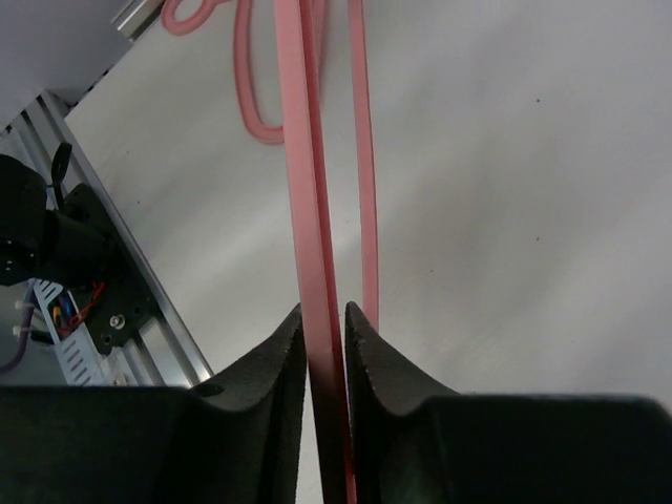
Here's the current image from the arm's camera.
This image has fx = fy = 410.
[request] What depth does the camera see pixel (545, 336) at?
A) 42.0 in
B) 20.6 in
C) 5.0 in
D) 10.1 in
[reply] D
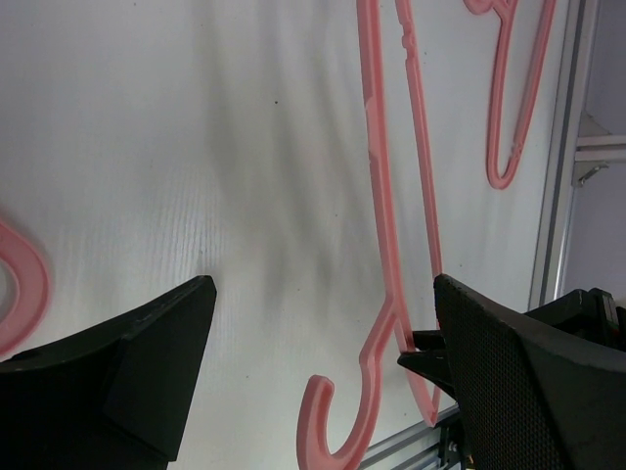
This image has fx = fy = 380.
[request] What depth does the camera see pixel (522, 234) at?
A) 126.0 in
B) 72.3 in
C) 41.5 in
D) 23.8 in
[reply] D
